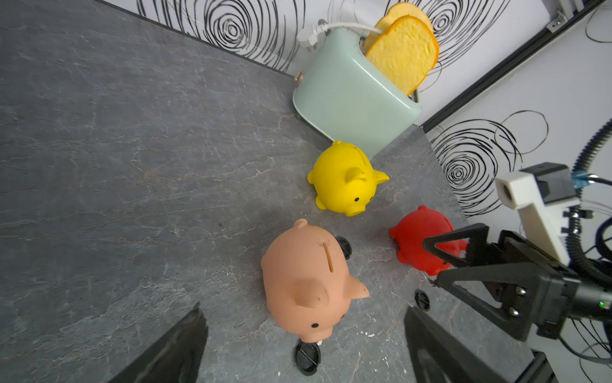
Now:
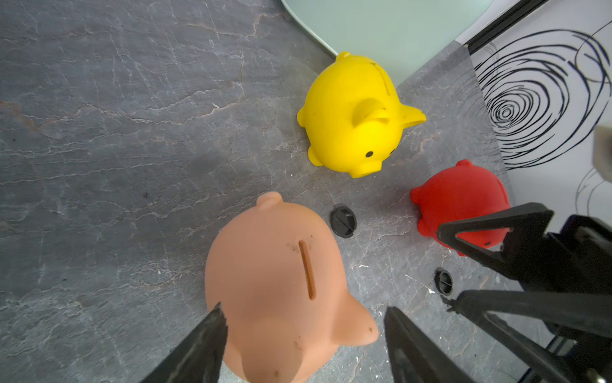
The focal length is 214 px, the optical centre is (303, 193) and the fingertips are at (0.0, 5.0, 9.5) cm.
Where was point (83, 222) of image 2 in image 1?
[187, 239]
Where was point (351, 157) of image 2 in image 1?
[345, 202]
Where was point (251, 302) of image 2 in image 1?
[299, 271]
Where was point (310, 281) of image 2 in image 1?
[330, 262]
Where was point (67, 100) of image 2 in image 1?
[180, 169]
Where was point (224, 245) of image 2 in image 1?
[280, 245]
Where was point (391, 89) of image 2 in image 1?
[366, 161]
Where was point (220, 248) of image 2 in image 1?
[273, 249]
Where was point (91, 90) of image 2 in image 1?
[192, 163]
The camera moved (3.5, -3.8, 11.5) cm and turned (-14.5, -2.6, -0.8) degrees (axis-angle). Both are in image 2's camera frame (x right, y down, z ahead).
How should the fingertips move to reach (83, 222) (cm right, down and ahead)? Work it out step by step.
Match in image 1: (187, 239)
Lens distortion: small
Corrected for the turn = (187, 239) rotated by (14.5, 2.6, 0.8) degrees = (201, 182)
Shift in x = 201 - 83 = 118 px
Pixels from centre = 201 - 303 = -102 px
Depth = (focal length × move right - pixels from centre × move ahead) / shift = (214 × 3.5 - (-102) × 11.5) / 118 = (749 - (-1173)) / 118 = 1922 / 118 = 16.3 cm
Right of the camera = (x - centre x) × depth / focal length = (83 - 303) × 16.3 / 214 = -16.8 cm
Down from the camera = (y - centre y) × depth / focal length = (222 - 193) × 16.3 / 214 = 2.2 cm
From the fingertips = (right, down, depth) - fingertips = (-16.8, 2.2, 16.3) - (0.0, 5.0, 9.5) = (-16.8, -2.8, 6.8) cm
Would closing now pinch that exact spot? no
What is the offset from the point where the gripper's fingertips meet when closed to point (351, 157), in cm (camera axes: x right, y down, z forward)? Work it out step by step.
Match in image 1: (345, 202)
Lens distortion: small, but non-square pixels can throw off triangulation
Depth by eye ≈ 21.6 cm
Right of the camera ≈ 4.8 cm
Down from the camera ≈ -3.4 cm
From the fingertips = (right, down, depth) - fingertips = (4.8, -3.4, 21.6) - (0.0, 5.0, 9.5) = (4.8, -8.4, 12.1) cm
Would closing now pinch that exact spot? no
